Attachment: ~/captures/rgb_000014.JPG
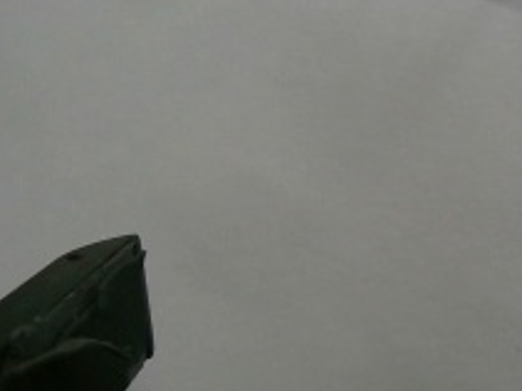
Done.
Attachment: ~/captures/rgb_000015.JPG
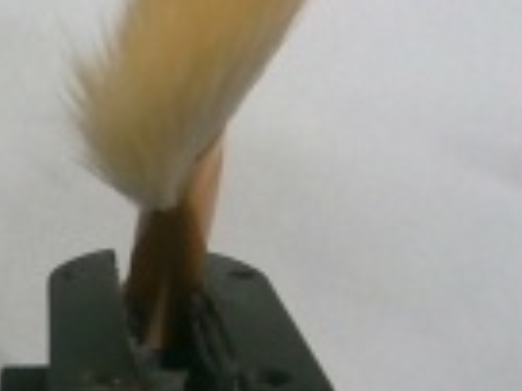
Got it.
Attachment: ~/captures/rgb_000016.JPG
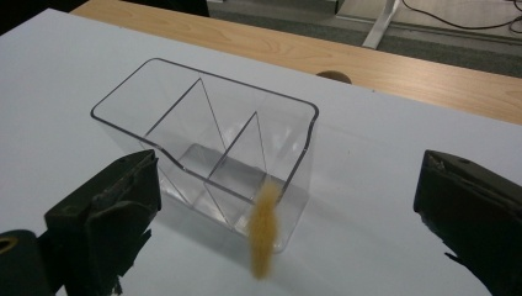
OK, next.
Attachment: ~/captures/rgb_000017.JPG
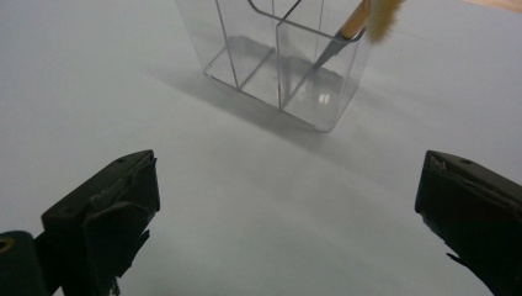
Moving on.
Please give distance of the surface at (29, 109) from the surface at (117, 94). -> The distance is about 8.3 centimeters.
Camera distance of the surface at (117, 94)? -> I'd estimate 24.1 centimeters.
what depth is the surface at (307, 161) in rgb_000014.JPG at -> Estimated at 19.6 centimeters.
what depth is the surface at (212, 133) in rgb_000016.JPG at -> Depth: 21.9 centimeters.
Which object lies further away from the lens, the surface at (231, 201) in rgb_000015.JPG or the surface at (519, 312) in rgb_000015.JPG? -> Probably the surface at (231, 201) in rgb_000015.JPG.
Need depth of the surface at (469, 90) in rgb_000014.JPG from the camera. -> Roughly 19.6 centimeters.
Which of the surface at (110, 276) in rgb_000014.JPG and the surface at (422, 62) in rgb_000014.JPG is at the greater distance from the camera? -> The surface at (422, 62) in rgb_000014.JPG sits farther back.
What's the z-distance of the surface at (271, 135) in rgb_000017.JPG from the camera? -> The depth is 20.7 centimeters.
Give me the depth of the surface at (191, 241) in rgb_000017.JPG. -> The surface at (191, 241) in rgb_000017.JPG sits about 17.6 centimeters away.
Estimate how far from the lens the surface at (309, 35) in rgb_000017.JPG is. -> Close to 13.3 centimeters.
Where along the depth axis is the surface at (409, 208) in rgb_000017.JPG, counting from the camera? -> Roughly 17.4 centimeters.
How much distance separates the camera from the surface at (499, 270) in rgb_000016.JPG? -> About 6.5 centimeters.
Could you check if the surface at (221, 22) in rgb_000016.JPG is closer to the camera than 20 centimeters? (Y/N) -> N.
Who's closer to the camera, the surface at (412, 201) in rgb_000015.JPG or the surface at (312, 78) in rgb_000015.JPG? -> Looks like the surface at (412, 201) in rgb_000015.JPG.
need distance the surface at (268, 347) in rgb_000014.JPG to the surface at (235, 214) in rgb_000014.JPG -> Just about 4.9 centimeters.
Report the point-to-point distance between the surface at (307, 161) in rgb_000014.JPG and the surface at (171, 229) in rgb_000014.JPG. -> The distance is about 5.3 centimeters.
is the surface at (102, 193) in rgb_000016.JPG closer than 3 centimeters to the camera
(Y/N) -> N.
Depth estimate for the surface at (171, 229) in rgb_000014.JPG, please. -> Roughly 19.5 centimeters from the viewpoint.
